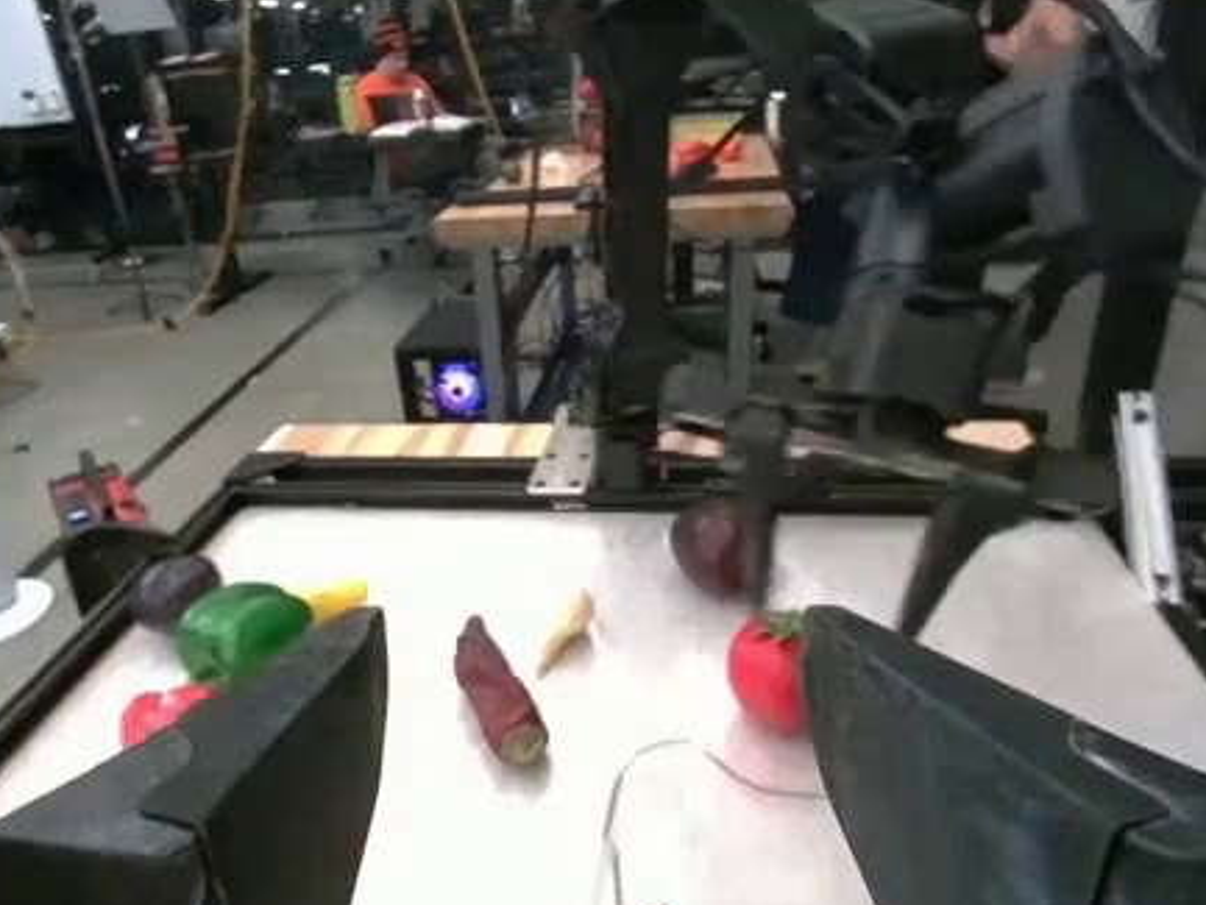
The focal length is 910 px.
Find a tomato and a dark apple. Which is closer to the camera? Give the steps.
Tomato: pixel (767, 669), depth ~ 51.7 cm
Dark apple: pixel (717, 544), depth ~ 63.3 cm
Depths: 51.7 < 63.3
Closer: tomato
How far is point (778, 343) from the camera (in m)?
2.806
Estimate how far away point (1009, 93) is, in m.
0.353
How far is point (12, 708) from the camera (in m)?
0.589
